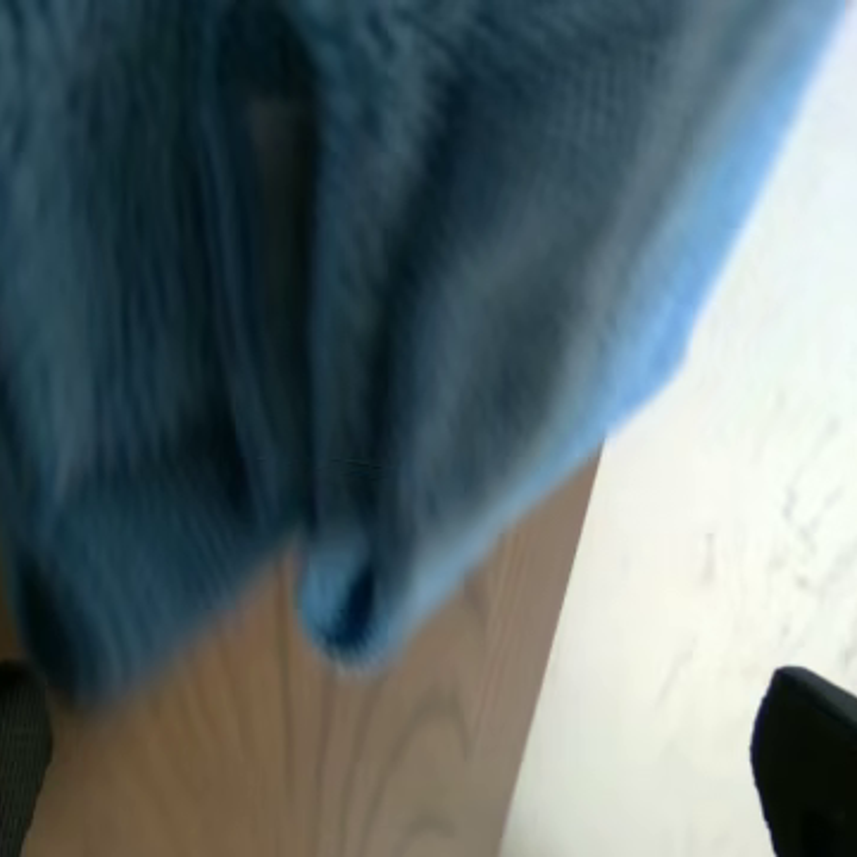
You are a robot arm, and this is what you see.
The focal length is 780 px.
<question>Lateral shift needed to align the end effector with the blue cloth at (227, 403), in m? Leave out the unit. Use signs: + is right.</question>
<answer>-0.021</answer>
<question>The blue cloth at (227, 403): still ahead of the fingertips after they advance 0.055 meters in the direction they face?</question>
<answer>No.</answer>
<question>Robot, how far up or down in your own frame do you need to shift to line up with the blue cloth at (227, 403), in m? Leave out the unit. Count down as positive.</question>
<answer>-0.030</answer>
